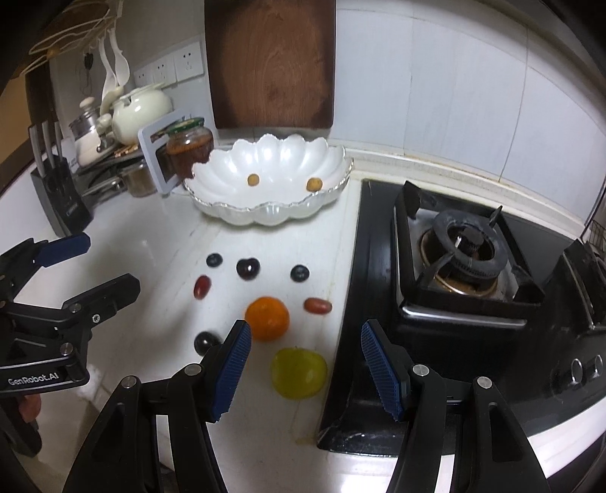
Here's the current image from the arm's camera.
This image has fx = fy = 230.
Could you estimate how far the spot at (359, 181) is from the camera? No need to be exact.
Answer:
approx. 44 cm
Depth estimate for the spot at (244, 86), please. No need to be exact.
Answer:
approx. 37 cm
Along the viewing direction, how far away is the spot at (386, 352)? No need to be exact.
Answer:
approx. 8 cm
